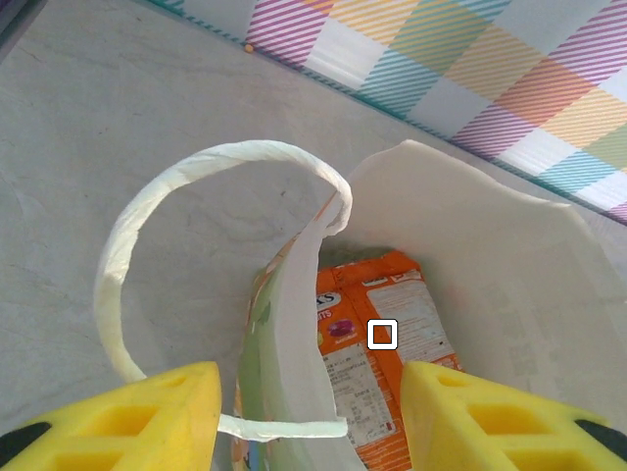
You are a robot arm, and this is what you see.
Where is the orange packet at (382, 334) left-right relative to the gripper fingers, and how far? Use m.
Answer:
right 0.051 m
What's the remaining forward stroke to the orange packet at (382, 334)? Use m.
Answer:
0.142 m
